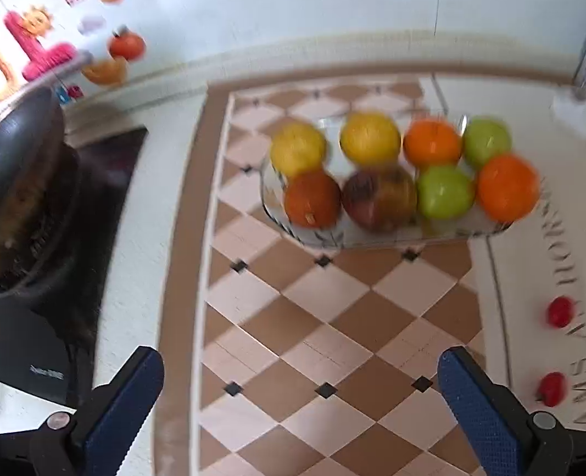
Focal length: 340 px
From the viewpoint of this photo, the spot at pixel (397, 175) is 0.260 metres away.
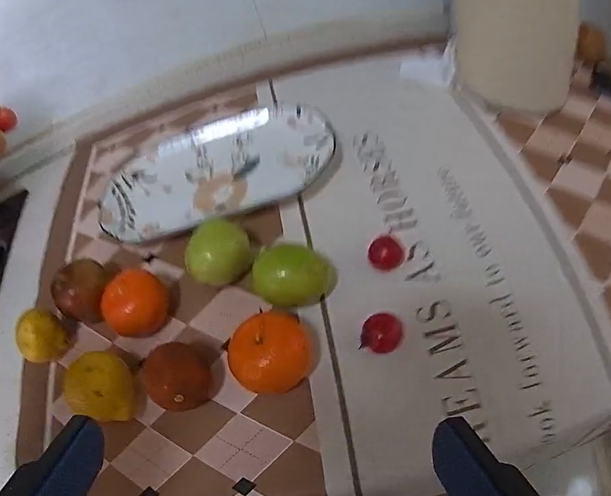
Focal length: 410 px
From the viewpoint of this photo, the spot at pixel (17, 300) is 0.427 metres away.
